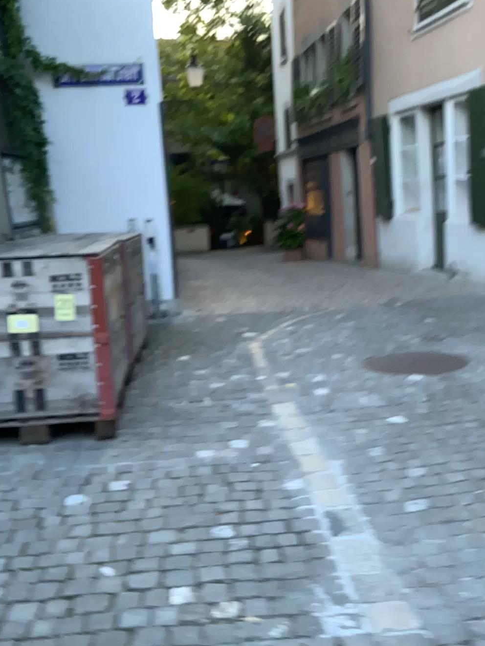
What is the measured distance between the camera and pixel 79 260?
3923 mm

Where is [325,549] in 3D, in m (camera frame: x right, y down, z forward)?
(0.29, 0.78, 2.69)

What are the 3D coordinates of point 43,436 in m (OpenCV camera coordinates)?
(-1.02, 0.58, 4.10)

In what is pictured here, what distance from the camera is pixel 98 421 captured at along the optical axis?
13.3ft

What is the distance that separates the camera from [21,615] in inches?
94.3

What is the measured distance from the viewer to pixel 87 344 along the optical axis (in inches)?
156

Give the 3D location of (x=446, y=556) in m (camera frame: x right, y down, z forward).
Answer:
(0.67, 0.77, 2.57)

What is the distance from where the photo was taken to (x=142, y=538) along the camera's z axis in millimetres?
2848

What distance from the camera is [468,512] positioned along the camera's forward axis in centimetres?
287

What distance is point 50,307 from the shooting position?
3933 millimetres

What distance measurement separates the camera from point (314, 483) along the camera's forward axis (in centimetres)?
326

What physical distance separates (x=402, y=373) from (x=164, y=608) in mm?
2758

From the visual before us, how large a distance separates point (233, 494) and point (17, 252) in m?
1.65

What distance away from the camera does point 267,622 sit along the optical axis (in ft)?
7.45
